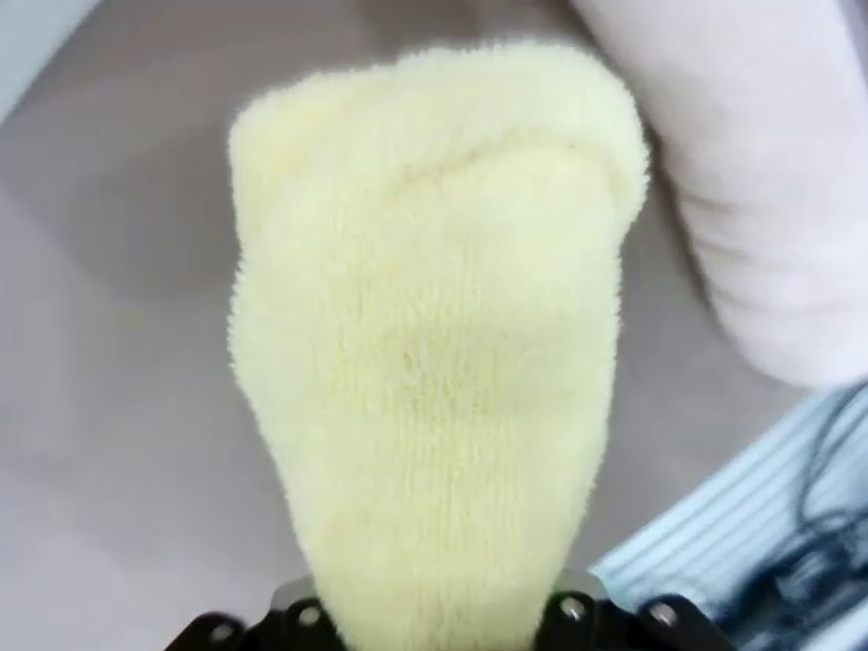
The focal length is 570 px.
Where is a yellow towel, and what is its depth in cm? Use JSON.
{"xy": [440, 200], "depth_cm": 7.9}
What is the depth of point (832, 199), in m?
0.127
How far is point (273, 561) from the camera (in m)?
0.248
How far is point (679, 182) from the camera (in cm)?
15.6
